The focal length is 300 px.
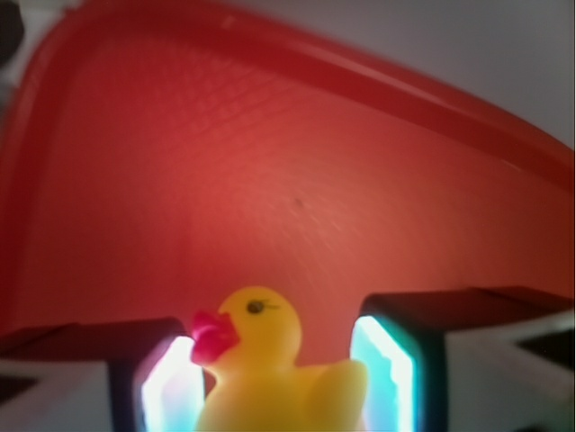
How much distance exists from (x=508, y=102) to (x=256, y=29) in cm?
15.2

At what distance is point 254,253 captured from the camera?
0.150 meters

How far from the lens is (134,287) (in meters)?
0.145

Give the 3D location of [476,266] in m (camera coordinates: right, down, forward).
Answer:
(0.114, 0.026, 0.160)

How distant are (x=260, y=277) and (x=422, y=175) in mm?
102

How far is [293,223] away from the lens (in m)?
0.152

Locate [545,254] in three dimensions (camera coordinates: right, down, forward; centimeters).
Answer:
(16.5, 2.0, 16.5)

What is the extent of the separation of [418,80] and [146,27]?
5.80 inches

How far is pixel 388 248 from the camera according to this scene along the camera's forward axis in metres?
0.156

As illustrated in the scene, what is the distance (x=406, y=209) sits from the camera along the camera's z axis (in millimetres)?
156

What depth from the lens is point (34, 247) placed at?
141 millimetres

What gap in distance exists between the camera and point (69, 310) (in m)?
0.143

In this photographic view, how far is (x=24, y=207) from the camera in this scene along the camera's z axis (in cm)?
14.1

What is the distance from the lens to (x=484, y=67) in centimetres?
16.2

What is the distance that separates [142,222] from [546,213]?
0.756 ft

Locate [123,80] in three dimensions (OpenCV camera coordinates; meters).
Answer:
(-0.075, -0.070, 0.143)

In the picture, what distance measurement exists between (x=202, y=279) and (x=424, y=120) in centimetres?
14.5

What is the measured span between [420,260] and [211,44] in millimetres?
158
